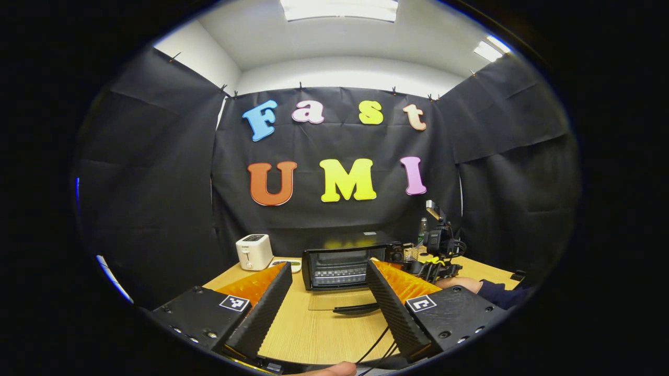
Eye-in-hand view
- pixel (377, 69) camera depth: 1398 millimeters
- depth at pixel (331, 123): 1173 millimeters
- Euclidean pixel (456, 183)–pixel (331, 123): 1154 millimeters
